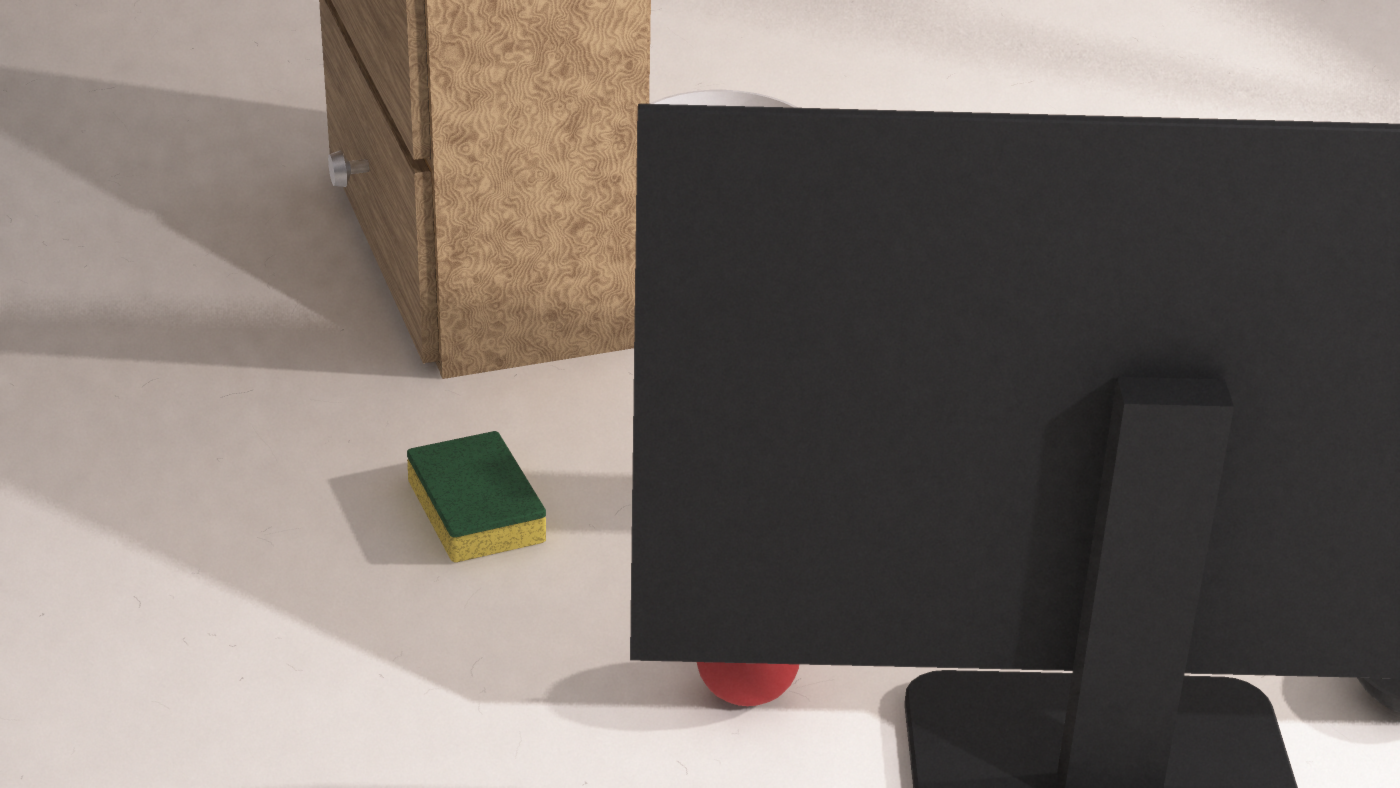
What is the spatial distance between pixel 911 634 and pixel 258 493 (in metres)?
0.500

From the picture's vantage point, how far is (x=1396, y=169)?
1.104 m

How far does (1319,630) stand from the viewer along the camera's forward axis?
1260 millimetres

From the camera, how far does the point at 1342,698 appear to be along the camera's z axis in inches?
54.81

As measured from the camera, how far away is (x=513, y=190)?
159.7 cm

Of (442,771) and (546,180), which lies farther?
(546,180)

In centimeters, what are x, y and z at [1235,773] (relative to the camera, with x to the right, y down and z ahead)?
(30.8, 21.8, 131.9)

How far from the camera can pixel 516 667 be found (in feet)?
4.578

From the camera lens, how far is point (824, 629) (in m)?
1.261

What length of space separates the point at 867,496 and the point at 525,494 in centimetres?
35.2

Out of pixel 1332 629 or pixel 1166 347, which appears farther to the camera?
pixel 1332 629

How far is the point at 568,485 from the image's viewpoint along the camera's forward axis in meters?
1.555

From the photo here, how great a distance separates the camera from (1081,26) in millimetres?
2211

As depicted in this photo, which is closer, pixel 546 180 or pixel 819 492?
pixel 819 492

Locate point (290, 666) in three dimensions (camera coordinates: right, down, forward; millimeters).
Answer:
(-248, 165, 1390)

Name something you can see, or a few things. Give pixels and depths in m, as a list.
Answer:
- sponge (476, 496): 1.496 m

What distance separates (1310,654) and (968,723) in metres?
0.203

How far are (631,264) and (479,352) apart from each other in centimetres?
12.7
